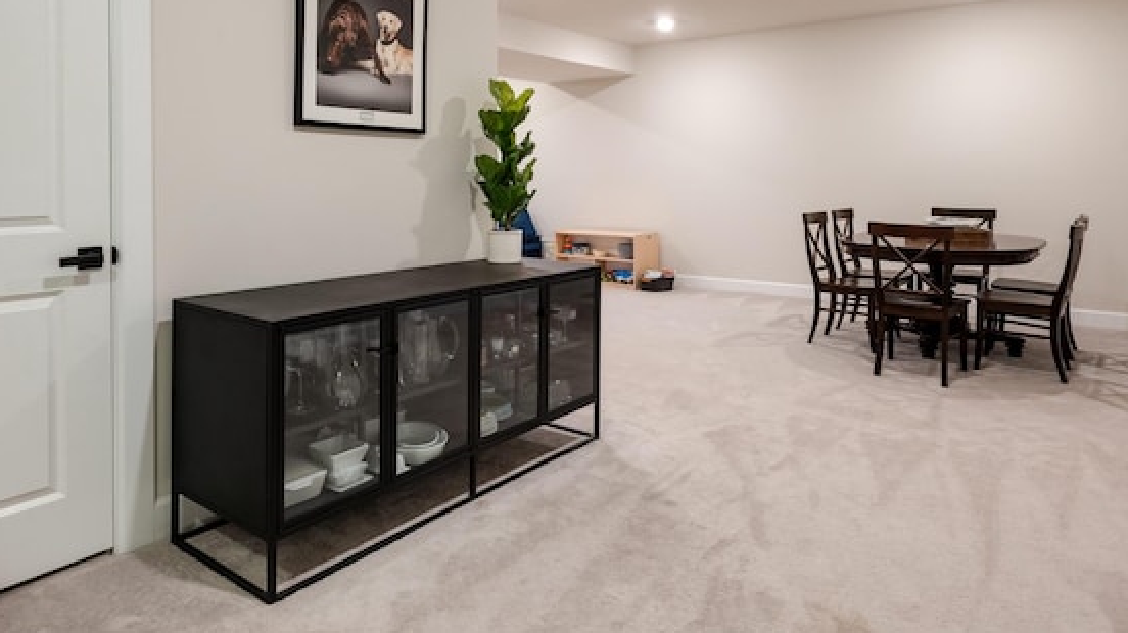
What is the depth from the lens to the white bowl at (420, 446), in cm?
240.3
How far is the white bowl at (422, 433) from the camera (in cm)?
246.3
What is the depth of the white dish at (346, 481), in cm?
221.3
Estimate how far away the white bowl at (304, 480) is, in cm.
210.0
